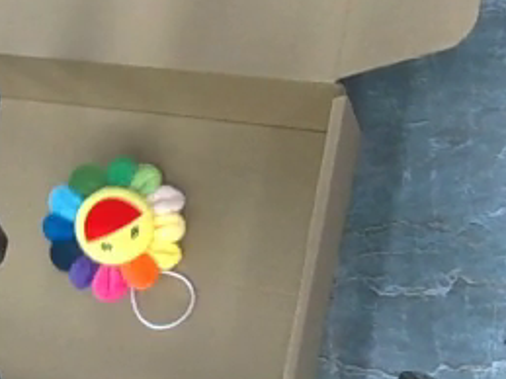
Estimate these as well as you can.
Question: To shove the rainbow plush flower at (116, 225) toward the middle of the image, which side of it do you press on, left or right?
Answer: left

Question: If the rainbow plush flower at (116, 225) were knocked straight sideways toward the farther of the photo's left and right edges, which edge would it head for, left or right?
Answer: right

